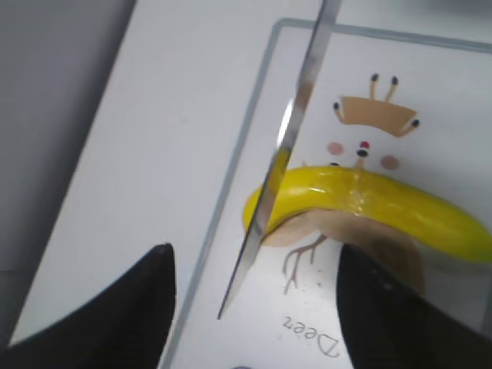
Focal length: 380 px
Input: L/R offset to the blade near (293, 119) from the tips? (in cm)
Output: Right 3.6 centimeters.
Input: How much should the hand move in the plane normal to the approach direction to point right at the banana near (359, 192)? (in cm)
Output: Right 8.4 centimeters, down 4.6 centimeters.
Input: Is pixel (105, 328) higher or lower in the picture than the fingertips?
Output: Lower.
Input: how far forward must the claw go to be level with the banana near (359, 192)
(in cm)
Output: 17.3 centimeters.
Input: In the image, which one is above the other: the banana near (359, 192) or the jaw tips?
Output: The banana near (359, 192).
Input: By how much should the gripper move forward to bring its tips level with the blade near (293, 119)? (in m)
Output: 0.237 meters.
